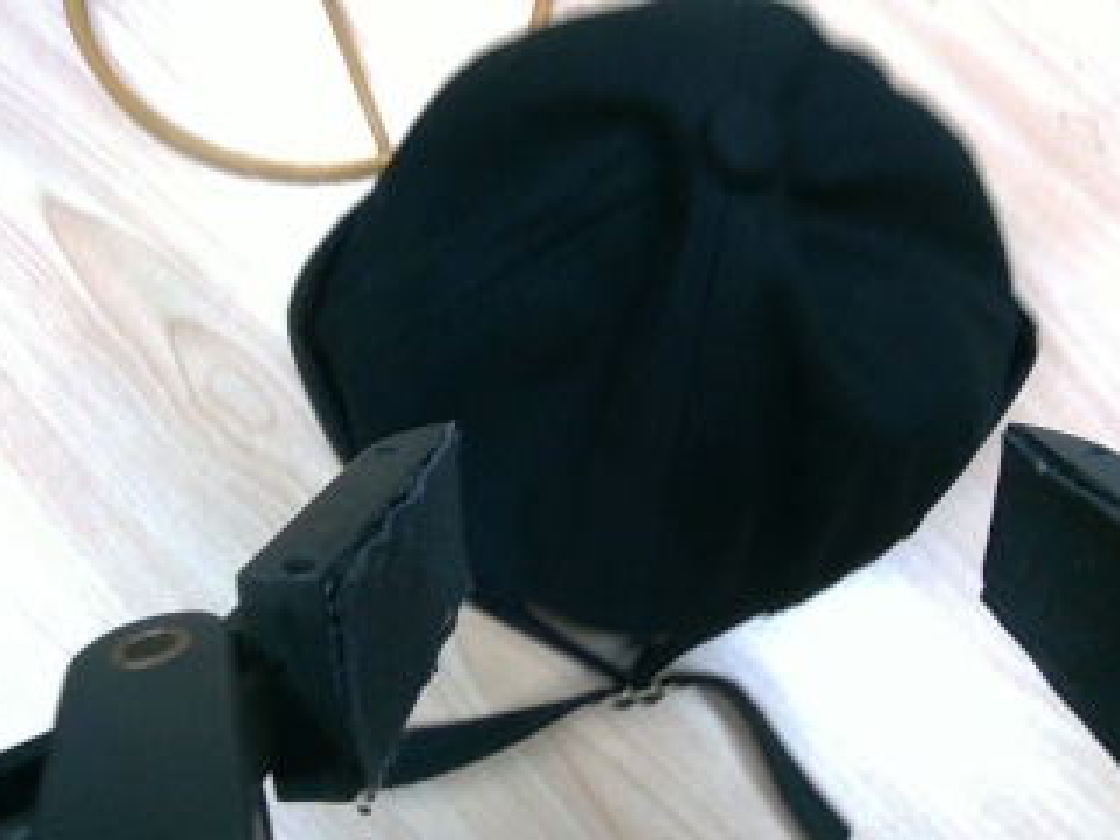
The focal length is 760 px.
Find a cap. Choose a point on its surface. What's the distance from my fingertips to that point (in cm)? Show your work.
Where the fingertips would meet: pixel (723, 464), depth ≈ 11.2 cm
Cap: pixel (694, 316), depth ≈ 14.4 cm
Forward = object depth - fingertip depth = 14.4 - 11.2 = 3.2 cm
Right of the fingertips ≈ -0.3 cm
Down from the fingertips ≈ -2.6 cm
Straight-line distance = √(forward² + right² + down²) = √(3.2² + (-0.3)² + (-2.6)²) = 4.1 cm
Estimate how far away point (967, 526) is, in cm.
24.6
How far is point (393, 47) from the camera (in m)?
0.258
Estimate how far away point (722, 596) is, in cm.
18.0
